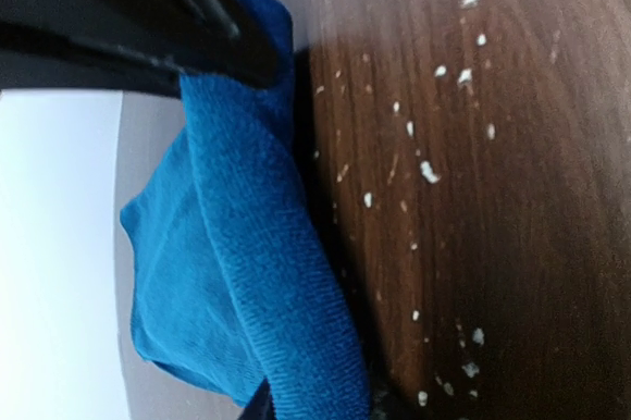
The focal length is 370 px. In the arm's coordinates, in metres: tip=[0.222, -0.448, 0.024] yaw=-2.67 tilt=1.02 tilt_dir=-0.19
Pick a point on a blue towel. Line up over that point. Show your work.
Blue towel: pixel (239, 305)
Where the gripper would land: (356, 382)
Error right in the picture ≈ -0.003 m
Error up in the picture ≈ 0.026 m
Picture right, in the arm's axes = (cos(yaw), sin(yaw)) = (cos(-2.67), sin(-2.67)) = (-0.891, -0.454)
Picture up, in the arm's axes = (-sin(yaw), cos(yaw)) = (0.454, -0.891)
Move = error right × picture right + error up × picture up = -0.003 × (-0.891, -0.454) + 0.026 × (0.454, -0.891) = (0.014, -0.022) m
Target = tip + move = (0.222, -0.448) + (0.014, -0.022) = (0.236, -0.470) m
Distance to move = √(0.014² + (-0.022)²) = 0.026 m
Lined up already (within 0.02 m)? 0.026 ≥ 0.02, so no
